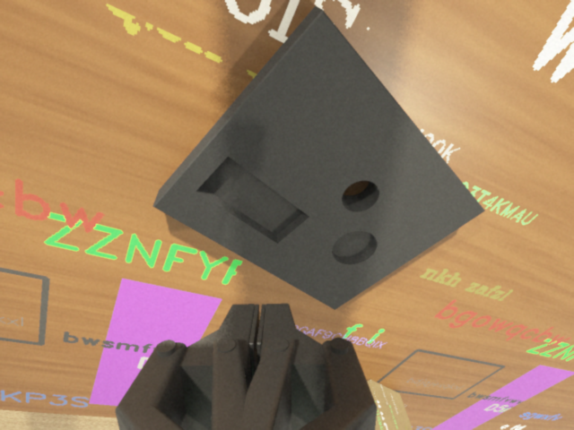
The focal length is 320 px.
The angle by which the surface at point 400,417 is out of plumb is 0°.
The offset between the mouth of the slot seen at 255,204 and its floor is 0.5 centimeters.
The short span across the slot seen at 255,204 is 1.9 centimeters.
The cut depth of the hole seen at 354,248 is 0.4 centimeters.
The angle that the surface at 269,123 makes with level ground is 0°.
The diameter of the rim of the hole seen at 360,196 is 1.5 centimeters.
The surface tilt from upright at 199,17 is 90°.
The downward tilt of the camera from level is 52°.
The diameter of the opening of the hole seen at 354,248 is 2.0 centimeters.
